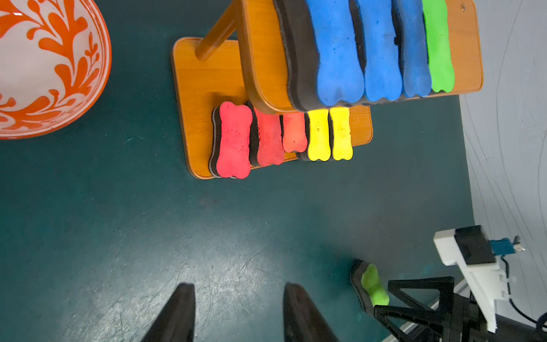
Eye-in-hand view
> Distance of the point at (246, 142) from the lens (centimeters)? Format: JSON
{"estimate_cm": 25.2}
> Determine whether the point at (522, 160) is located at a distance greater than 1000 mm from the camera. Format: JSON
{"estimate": false}
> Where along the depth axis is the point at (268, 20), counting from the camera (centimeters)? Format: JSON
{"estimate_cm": 13.2}
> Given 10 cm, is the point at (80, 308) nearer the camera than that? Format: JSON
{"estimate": false}
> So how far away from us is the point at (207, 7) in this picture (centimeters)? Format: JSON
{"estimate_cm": 25.8}
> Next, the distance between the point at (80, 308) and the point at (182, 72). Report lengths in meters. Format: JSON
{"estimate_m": 0.213}
